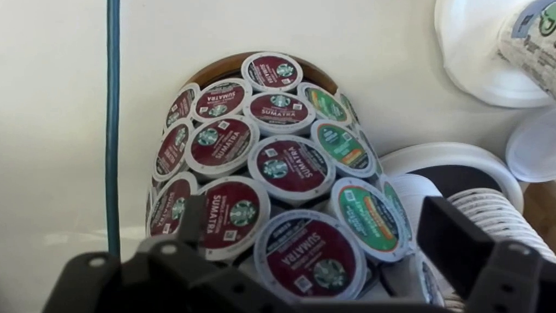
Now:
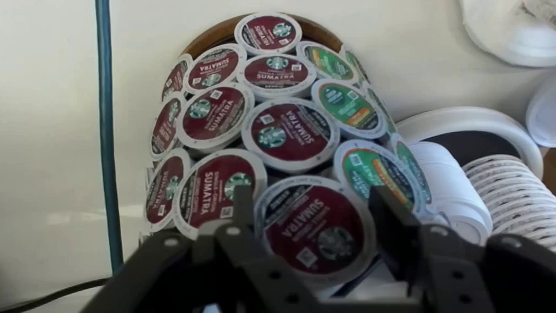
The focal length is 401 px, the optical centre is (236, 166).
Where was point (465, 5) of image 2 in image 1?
[445, 50]
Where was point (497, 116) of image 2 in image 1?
[478, 152]
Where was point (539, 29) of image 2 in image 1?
[514, 73]
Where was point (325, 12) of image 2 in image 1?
[316, 53]
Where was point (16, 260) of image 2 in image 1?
[13, 279]
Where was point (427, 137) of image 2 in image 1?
[413, 170]
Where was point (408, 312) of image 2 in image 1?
on the gripper
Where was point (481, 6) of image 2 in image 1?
[460, 51]
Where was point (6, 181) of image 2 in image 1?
[10, 202]
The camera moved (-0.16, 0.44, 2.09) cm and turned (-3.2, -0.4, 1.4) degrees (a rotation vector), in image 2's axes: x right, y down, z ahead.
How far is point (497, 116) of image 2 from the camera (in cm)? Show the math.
In image 1: (478, 152)
Lens distortion: small
Without the rotation = (478, 152) rotated by (3.2, 0.4, -1.4) degrees = (482, 123)
Disparity in x = 482 - 497 = -15 px
Pixels from centre = 482 - 236 = 246 px
Depth = (focal length × move right - pixels from centre × move ahead) / disparity = (401 × (-0.16) - 246 × 2.09) / (-15) = (-64.16 - 514.14) / (-15) = -578.3 / (-15) = 38.6 cm
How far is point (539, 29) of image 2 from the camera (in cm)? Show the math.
In image 1: (514, 73)
Lens distortion: small
Without the rotation = (514, 73) rotated by (3.2, 0.4, -1.4) degrees = (520, 42)
Disparity in x = 520 - 539 = -19 px
Pixels from centre = 520 - 236 = 284 px
Depth = (focal length × move right - pixels from centre × move ahead) / disparity = (401 × (-0.16) - 284 × 2.09) / (-19) = (-64.16 - 593.56) / (-19) = -657.72 / (-19) = 34.6 cm
